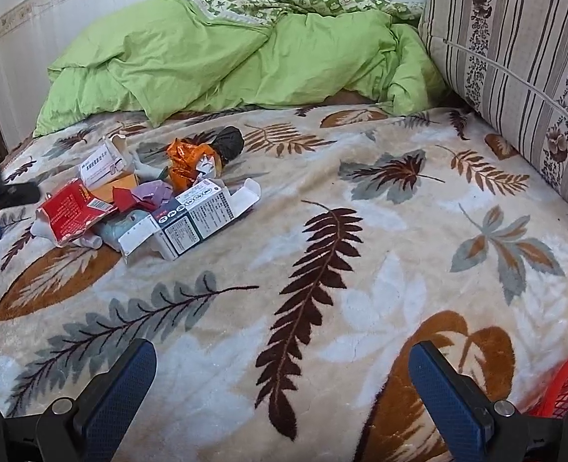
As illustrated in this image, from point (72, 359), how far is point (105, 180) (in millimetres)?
234

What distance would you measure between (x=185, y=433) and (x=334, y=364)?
0.109 m

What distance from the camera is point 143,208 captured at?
0.979 feet

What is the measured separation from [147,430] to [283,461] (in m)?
0.091

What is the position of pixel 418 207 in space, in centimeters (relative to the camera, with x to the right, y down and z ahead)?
(15.3, -2.9, 32.7)

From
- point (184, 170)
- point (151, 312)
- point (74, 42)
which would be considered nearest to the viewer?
point (151, 312)

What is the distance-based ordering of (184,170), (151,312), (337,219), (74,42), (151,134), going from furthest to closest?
(74,42) > (151,134) > (184,170) > (337,219) > (151,312)

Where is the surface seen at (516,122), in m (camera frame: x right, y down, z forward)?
(0.428, -0.210, 0.419)

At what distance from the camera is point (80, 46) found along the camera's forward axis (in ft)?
1.968

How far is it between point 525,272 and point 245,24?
28.38 inches

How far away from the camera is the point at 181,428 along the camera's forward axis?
0.158 meters

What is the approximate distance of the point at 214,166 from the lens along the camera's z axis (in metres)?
0.347

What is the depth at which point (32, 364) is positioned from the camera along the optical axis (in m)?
0.172

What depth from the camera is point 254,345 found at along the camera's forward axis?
0.655 feet

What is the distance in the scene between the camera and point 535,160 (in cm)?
40.0

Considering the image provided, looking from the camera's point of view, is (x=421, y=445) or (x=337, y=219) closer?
(x=421, y=445)

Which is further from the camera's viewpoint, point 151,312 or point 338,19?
point 338,19

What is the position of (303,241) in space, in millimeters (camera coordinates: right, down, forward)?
(18, 10, 282)

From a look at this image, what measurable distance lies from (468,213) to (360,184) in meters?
0.140

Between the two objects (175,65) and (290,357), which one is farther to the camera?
(175,65)

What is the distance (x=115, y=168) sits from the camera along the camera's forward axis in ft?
1.073

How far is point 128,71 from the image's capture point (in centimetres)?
57.1

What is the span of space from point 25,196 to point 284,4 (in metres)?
0.786
